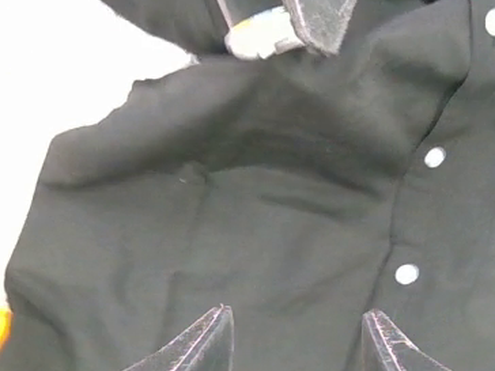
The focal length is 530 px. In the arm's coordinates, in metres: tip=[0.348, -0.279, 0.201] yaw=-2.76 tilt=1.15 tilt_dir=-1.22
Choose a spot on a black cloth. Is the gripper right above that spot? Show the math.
Black cloth: at (268, 188)
Spot straight below the gripper: (286, 367)
Error right in the picture ≈ -0.013 m
Error up in the picture ≈ 0.113 m
Picture right, in the arm's axes = (cos(yaw), sin(yaw)) = (cos(-2.76), sin(-2.76)) = (-0.928, -0.372)
Picture up, in the arm's axes = (-sin(yaw), cos(yaw)) = (0.372, -0.928)
Move = error right × picture right + error up × picture up = -0.013 × (-0.928, -0.372) + 0.113 × (0.372, -0.928) = (0.054, -0.100) m
New position = tip + move = (0.348, -0.279) + (0.054, -0.100) = (0.402, -0.379) m
Length of the move = √(0.054² + (-0.100)²) = 0.114 m
Lined up (within 0.02 m)? 0.114 ≥ 0.02, so no
